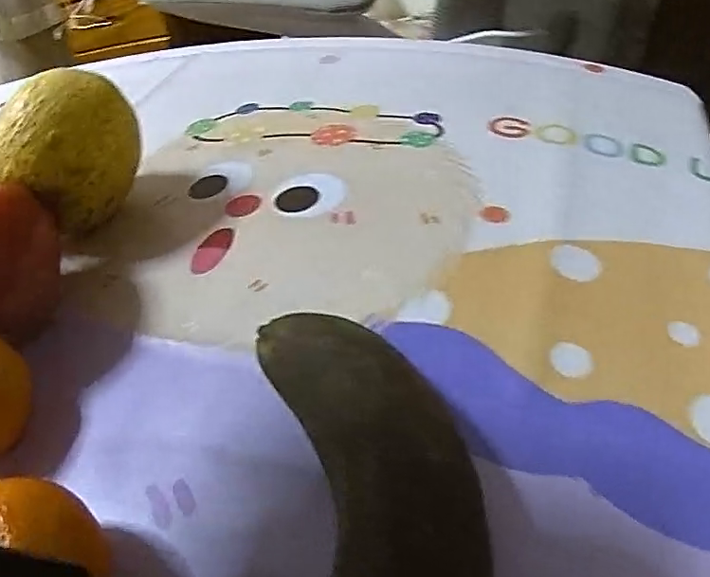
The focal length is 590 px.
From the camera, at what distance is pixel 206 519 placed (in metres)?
0.139

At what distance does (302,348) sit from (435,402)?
0.036m

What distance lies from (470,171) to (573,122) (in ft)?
0.239

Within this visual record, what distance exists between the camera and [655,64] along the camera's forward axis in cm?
71.3

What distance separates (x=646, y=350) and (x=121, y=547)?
16.4 cm

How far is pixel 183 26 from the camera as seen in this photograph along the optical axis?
1299 millimetres

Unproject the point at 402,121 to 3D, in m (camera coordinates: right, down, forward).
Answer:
(0.021, -0.081, 0.271)

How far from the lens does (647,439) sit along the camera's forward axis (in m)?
0.141

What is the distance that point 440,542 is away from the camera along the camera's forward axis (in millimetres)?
105

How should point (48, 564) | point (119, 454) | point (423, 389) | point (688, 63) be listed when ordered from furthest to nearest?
point (688, 63), point (119, 454), point (423, 389), point (48, 564)

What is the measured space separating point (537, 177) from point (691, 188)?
70mm

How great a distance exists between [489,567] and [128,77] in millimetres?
397

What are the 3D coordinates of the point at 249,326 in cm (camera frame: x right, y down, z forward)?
(-3.4, 1.1, 18.5)

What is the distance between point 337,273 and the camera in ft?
0.649

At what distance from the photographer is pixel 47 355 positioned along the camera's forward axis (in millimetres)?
191

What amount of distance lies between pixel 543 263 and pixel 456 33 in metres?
0.386

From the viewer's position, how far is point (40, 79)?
198 mm

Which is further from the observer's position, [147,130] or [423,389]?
[147,130]

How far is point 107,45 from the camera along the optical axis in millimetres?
1318

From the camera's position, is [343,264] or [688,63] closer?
[343,264]

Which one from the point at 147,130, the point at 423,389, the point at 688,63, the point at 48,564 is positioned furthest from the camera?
the point at 688,63

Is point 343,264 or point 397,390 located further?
point 343,264

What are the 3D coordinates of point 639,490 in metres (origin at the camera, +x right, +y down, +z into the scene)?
(0.074, 0.049, 0.130)
